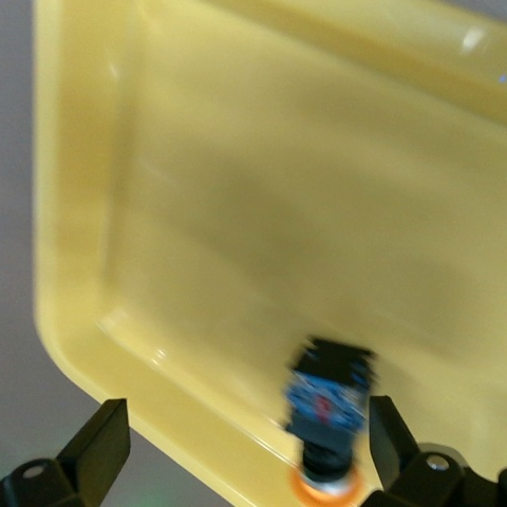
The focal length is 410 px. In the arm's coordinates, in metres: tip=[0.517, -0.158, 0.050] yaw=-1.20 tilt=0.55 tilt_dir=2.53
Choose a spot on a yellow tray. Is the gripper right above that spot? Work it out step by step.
Yellow tray: pixel (377, 174)
Spot straight below the gripper: (302, 333)
Error right in the picture ≈ 0.032 m
Error up in the picture ≈ 0.084 m
Picture right, in the arm's axes = (cos(yaw), sin(yaw)) = (cos(-1.20), sin(-1.20)) = (0.362, -0.932)
Picture up, in the arm's axes = (-sin(yaw), cos(yaw)) = (0.932, 0.362)
Move = error right * picture right + error up * picture up = 0.032 * (0.362, -0.932) + 0.084 * (0.932, 0.362) = (0.090, 0.001) m
Target = tip + move = (0.517, -0.158) + (0.090, 0.001) = (0.607, -0.157) m
Distance to move = sqrt(0.090^2 + 0.001^2) = 0.090 m
Lined up (within 0.02 m)? 0.090 >= 0.02, so no
